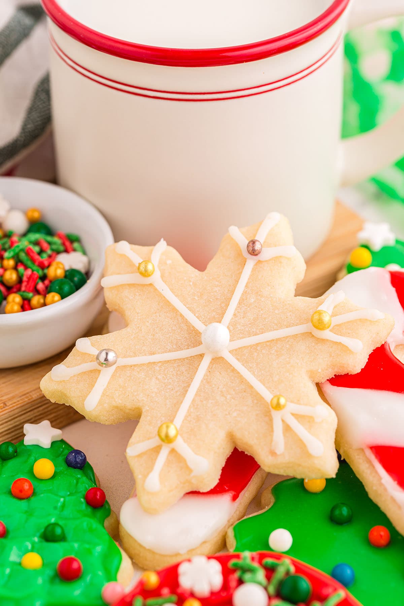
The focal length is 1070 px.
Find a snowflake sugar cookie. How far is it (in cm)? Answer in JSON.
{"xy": [218, 360], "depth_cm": 26.5}
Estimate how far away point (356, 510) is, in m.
0.261
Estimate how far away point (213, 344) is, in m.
0.261
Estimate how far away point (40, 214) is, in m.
0.328
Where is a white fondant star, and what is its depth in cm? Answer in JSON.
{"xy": [41, 434], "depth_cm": 27.9}
